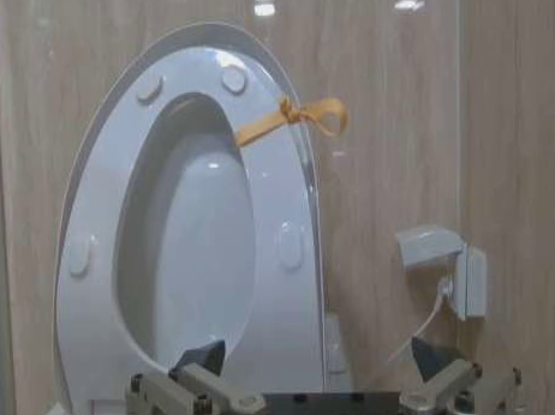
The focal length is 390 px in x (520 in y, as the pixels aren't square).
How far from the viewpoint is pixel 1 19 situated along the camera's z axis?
0.955 metres

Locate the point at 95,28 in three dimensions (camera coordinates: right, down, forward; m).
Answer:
(-0.406, -0.302, 0.924)

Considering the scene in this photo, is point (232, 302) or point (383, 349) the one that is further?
point (383, 349)

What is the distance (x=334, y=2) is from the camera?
85.9 centimetres

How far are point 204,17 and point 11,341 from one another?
0.697 metres

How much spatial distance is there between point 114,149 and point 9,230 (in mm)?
506

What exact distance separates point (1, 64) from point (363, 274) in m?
0.902

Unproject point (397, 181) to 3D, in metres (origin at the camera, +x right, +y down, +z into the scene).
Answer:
(0.266, -0.042, 0.842)

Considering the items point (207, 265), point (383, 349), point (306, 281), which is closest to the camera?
point (306, 281)

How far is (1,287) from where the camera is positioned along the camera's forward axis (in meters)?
0.914

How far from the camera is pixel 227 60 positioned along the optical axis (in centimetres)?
59.6

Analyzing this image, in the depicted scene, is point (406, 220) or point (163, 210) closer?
point (163, 210)

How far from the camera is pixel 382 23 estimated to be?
2.768 ft

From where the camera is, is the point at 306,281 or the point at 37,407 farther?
the point at 37,407

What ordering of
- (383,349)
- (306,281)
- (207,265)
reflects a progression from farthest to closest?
(383,349), (207,265), (306,281)

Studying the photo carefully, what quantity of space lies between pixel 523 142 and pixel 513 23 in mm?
142

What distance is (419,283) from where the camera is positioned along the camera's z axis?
829 mm

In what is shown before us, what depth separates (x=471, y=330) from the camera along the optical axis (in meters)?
0.721

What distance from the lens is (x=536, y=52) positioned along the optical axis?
1.622 ft

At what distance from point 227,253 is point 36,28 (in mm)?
683

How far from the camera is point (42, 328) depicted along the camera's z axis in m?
0.893

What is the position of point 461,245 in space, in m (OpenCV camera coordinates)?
(0.344, 0.053, 0.694)

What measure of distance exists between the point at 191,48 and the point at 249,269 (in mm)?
287
